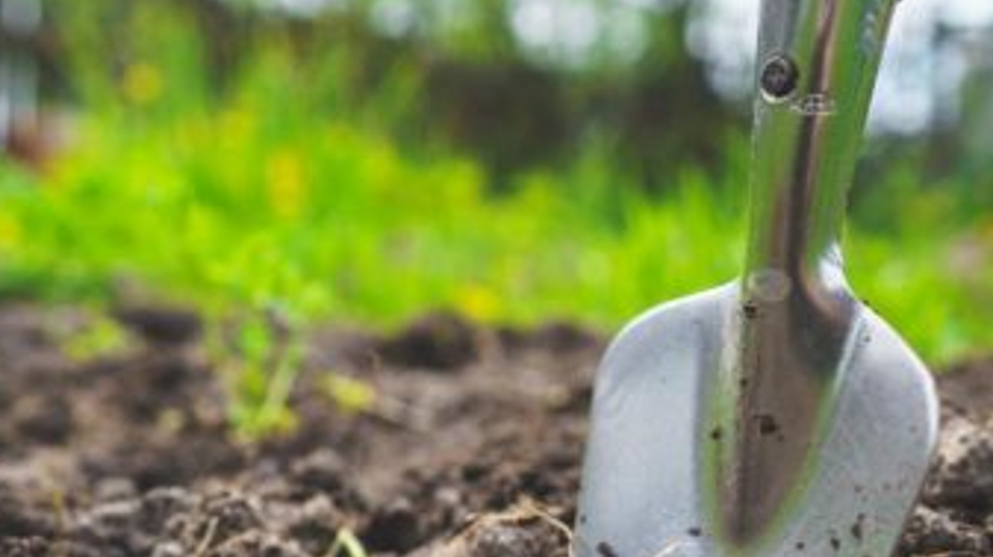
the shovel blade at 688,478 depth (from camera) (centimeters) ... 43
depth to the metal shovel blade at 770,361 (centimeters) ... 42
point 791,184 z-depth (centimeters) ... 42
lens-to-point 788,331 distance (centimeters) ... 42
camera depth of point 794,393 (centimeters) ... 42
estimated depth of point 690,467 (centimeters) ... 43
